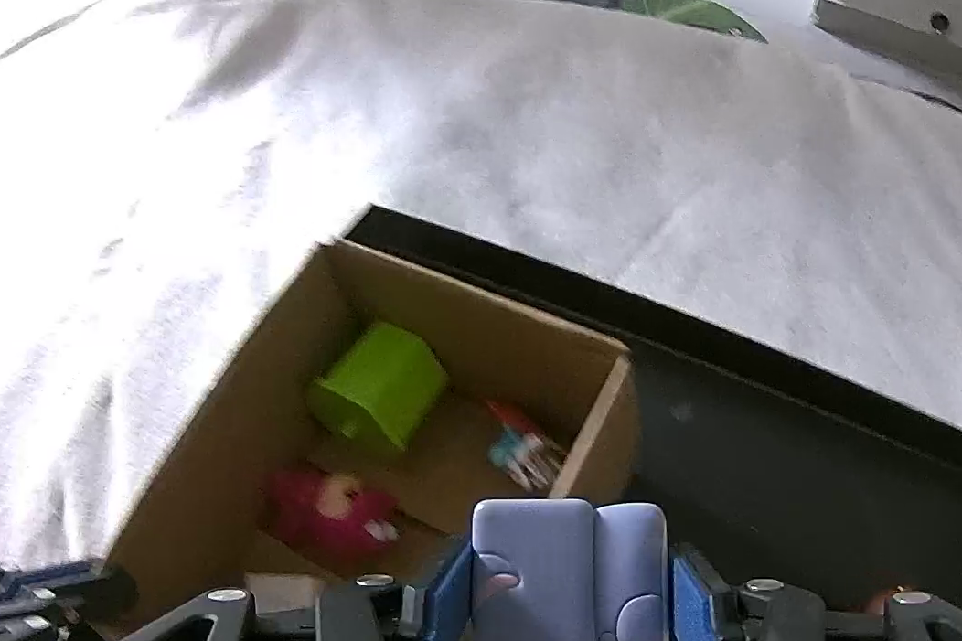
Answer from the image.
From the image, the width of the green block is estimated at 4.8 cm.
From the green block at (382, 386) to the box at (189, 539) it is 11.4 cm.
